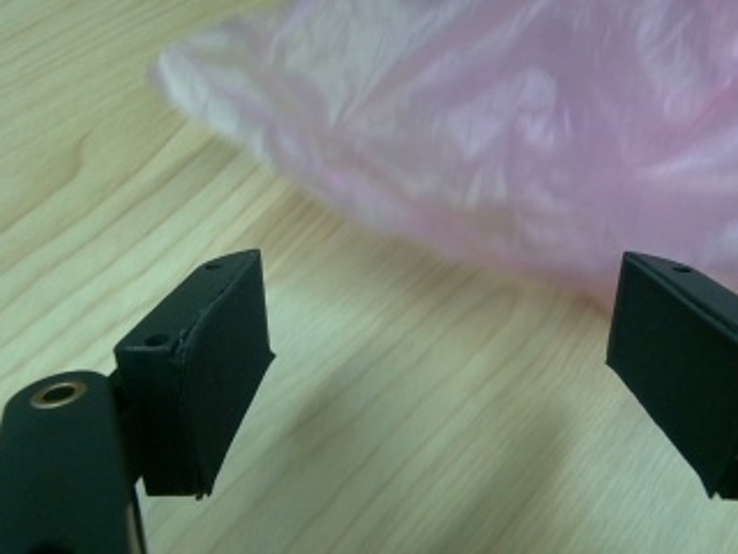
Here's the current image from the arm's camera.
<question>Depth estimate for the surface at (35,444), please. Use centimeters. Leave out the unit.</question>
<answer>5.7</answer>
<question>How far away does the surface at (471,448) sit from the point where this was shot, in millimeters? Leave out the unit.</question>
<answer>112</answer>
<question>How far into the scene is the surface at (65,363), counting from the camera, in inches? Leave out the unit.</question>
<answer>5.0</answer>
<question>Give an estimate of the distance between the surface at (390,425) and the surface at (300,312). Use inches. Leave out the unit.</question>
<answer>1.5</answer>
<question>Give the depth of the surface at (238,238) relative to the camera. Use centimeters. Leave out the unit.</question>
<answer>14.2</answer>
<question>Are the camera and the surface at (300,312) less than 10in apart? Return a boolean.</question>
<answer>True</answer>
